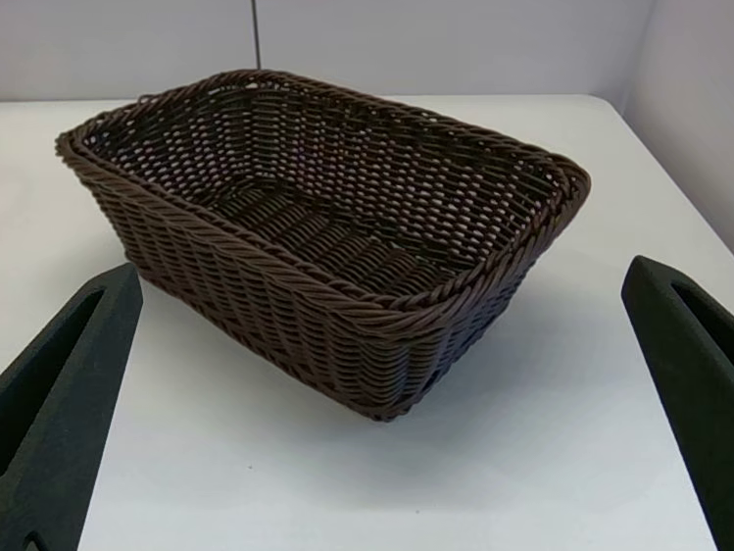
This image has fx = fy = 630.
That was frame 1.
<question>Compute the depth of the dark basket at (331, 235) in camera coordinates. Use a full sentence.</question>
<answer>The image puts the dark basket at (331, 235) at a depth of 47.9 centimetres.</answer>
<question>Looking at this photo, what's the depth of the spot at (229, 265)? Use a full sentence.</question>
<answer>From where the picture was taken, the spot at (229, 265) is about 33.3 centimetres away.</answer>
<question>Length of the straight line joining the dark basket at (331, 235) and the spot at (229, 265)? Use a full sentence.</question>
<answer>The straight-line distance between the dark basket at (331, 235) and the spot at (229, 265) is 15.5 centimetres.</answer>
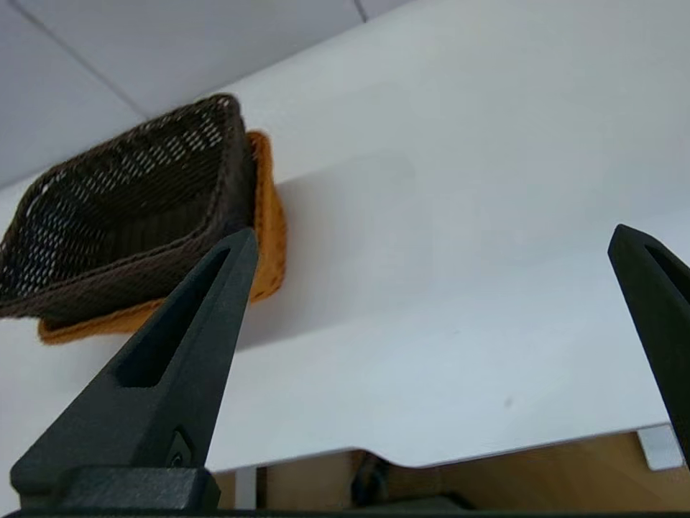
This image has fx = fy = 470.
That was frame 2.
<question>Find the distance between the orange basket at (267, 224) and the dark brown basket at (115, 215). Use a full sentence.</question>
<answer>The direct distance between the orange basket at (267, 224) and the dark brown basket at (115, 215) works out to 28.7 centimetres.</answer>
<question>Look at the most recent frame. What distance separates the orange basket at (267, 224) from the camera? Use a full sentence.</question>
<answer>The image puts the orange basket at (267, 224) at a depth of 47.4 centimetres.</answer>
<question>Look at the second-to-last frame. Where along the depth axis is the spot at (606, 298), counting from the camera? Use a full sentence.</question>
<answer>In camera coordinates, the spot at (606, 298) has a depth of 43.1 centimetres.</answer>
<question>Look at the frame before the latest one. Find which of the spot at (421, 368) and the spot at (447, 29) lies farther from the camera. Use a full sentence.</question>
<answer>From the camera's viewpoint, the farther of the spot at (421, 368) and the spot at (447, 29) is the spot at (447, 29).</answer>
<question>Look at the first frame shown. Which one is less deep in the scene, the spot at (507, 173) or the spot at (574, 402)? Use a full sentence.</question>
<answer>Of the spot at (507, 173) and the spot at (574, 402), nearest the camera position is the spot at (574, 402).</answer>
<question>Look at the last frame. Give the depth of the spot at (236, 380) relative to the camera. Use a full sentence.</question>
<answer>Measured from the camera, the spot at (236, 380) is 49.1 centimetres away.</answer>
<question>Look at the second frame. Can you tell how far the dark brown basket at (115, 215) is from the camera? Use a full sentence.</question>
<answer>The depth at the dark brown basket at (115, 215) is 64.8 centimetres.</answer>
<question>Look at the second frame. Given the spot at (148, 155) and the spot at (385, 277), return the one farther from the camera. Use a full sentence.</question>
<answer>Looking at the spot at (148, 155) and the spot at (385, 277), the one further back is the spot at (148, 155).</answer>
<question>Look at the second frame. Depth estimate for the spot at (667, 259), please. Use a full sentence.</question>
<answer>The spot at (667, 259) appears at a camera distance of 10.1 centimetres.</answer>
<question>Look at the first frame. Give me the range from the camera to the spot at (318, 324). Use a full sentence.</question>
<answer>From the lens, the spot at (318, 324) is about 31.2 centimetres away.</answer>
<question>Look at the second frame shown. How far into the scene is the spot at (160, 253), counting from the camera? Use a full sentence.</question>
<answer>The camera sees the spot at (160, 253) at a depth of 41.8 centimetres.</answer>
